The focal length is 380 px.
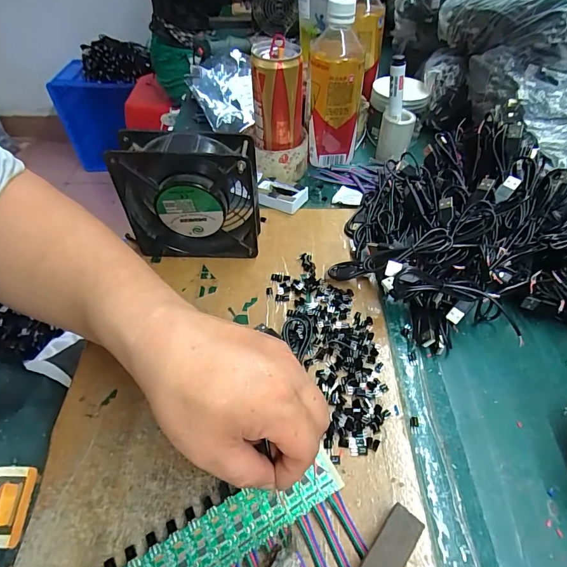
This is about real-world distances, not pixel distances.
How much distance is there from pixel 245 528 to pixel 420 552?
0.109 meters

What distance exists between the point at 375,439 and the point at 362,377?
4.7cm

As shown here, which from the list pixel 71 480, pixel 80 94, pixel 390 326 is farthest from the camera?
pixel 80 94

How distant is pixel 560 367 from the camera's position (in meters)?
0.311

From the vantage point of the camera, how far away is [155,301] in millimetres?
237

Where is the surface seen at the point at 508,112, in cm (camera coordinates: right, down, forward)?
(26.8, -20.4, 42.5)

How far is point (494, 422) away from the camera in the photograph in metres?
0.282

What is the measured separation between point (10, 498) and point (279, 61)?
415 mm

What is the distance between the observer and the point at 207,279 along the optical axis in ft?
1.242

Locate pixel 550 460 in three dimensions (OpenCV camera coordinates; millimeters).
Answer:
(194, 127, 265)

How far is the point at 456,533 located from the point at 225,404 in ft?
0.578

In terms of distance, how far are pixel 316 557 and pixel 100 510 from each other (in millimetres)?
141

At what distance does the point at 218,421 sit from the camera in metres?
0.200

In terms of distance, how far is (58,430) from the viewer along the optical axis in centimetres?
28.9

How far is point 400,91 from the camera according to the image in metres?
0.449

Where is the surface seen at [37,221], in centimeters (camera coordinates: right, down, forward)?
(-18.3, -4.7, 29.2)

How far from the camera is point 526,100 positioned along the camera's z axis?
399mm

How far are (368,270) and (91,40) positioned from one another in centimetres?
169.5

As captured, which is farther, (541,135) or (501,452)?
(541,135)

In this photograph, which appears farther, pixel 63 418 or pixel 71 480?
pixel 63 418

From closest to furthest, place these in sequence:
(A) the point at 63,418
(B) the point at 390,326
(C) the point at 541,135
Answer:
1. (A) the point at 63,418
2. (B) the point at 390,326
3. (C) the point at 541,135

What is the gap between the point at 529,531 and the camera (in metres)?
0.239

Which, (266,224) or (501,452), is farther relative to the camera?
(266,224)
